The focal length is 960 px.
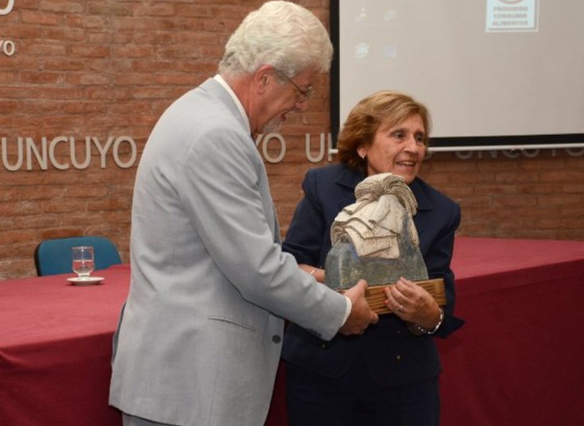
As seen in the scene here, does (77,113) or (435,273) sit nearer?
(435,273)

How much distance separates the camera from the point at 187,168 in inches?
71.1

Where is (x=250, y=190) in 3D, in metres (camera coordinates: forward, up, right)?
(1.83, 0.04, -0.08)

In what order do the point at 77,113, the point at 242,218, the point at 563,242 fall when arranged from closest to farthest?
1. the point at 242,218
2. the point at 563,242
3. the point at 77,113

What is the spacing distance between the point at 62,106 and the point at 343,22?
74.8 inches

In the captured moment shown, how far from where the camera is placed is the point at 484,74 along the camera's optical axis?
648 cm

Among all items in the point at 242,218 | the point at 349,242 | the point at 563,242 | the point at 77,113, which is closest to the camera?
the point at 242,218

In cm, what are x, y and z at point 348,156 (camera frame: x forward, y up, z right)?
(244, 14, 14)

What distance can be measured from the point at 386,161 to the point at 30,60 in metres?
3.55

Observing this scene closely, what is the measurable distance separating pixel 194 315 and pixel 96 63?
402 centimetres

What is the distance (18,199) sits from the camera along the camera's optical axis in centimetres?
540

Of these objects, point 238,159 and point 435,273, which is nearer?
point 238,159

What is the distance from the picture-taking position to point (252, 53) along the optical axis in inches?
75.9

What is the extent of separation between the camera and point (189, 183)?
1.81m

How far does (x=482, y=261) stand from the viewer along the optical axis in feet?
12.4

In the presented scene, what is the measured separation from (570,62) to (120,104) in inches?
123

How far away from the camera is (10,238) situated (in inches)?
212

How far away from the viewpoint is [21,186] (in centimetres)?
540

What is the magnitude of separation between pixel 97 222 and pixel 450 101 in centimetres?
248

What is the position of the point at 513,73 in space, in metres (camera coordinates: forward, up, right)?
(6.53, 0.96, 1.51)

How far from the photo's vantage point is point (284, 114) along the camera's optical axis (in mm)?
2053

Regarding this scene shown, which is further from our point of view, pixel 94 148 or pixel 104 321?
pixel 94 148

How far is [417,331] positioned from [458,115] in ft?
14.4
